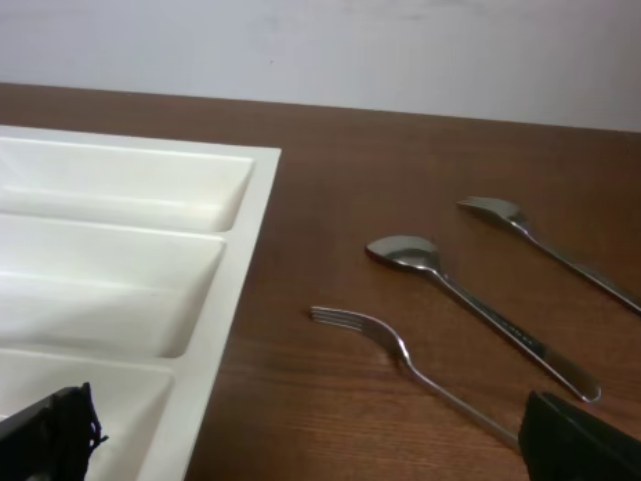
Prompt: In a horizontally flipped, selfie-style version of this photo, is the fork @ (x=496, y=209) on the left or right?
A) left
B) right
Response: A)

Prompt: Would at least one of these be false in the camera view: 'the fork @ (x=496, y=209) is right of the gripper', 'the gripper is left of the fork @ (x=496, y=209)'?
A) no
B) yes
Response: A)

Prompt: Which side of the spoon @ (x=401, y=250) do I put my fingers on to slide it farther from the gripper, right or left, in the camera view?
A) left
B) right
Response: A)

